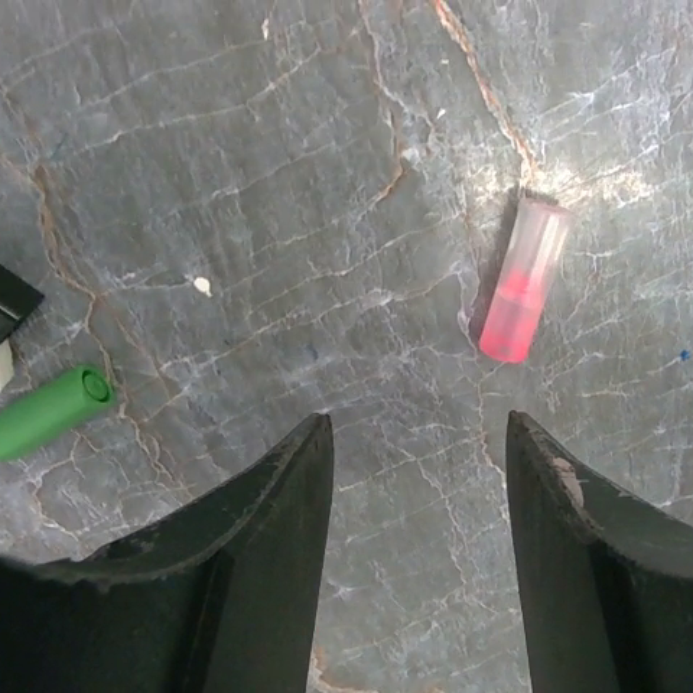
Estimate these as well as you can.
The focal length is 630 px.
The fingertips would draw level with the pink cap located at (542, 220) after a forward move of 3.9 cm.
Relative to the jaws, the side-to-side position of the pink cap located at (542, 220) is 3.0 cm right.
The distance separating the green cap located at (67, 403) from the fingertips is 8.5 cm.
